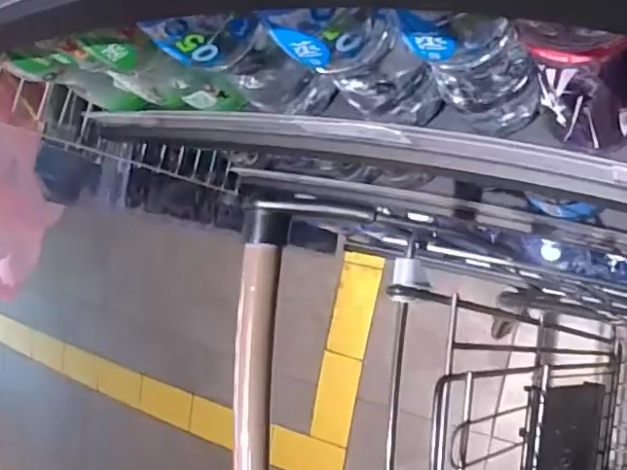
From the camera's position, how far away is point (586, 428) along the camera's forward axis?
0.567 m

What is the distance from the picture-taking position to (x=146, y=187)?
2.400 feet

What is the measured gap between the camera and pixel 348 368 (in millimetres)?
1330

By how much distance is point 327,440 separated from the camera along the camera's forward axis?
131.4 cm

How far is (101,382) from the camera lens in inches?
69.71

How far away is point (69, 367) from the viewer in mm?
1829

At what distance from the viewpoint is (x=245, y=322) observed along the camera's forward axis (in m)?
0.397

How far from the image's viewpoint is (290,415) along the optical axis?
1.378m

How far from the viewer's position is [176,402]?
1.650 meters
